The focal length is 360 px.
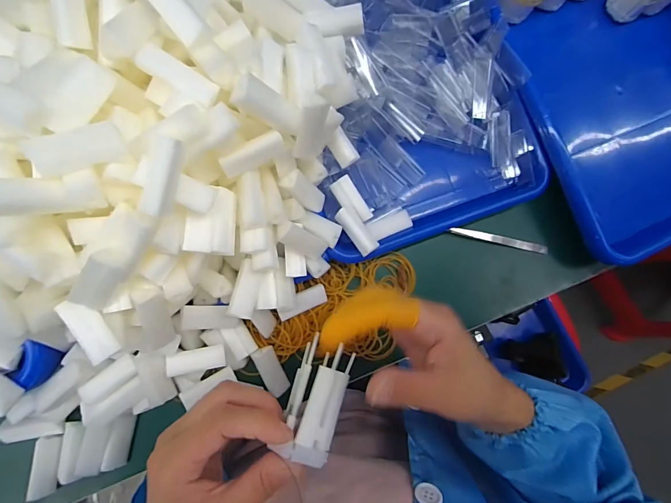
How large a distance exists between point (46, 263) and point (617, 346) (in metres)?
1.53

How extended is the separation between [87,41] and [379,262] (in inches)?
10.91

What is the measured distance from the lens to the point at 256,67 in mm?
231

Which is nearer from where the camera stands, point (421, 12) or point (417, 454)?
point (417, 454)

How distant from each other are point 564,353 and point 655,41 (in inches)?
19.19

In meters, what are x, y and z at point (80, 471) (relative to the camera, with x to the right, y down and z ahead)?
(-0.210, 0.181, 0.298)

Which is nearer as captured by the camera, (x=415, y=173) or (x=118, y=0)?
(x=118, y=0)

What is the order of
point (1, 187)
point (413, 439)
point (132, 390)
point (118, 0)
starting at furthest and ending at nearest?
point (413, 439), point (132, 390), point (118, 0), point (1, 187)

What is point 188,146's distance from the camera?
21.3 cm

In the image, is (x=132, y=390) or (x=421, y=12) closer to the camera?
(x=132, y=390)

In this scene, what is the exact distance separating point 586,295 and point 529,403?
1178mm

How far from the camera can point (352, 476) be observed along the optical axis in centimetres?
29.4

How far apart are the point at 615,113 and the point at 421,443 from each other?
1.612 feet

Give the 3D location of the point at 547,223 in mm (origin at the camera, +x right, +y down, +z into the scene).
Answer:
(239, -32, 408)

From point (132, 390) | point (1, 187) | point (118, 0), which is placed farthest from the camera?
point (132, 390)

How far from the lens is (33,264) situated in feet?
0.70

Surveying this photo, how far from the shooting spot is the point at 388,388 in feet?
0.68

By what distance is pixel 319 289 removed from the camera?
323mm

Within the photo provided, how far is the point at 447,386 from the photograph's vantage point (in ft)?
0.74

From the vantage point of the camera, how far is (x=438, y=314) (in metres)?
0.23

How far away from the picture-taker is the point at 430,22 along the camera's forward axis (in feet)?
1.15

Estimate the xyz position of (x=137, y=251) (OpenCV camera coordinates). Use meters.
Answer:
(-0.118, 0.000, 0.216)
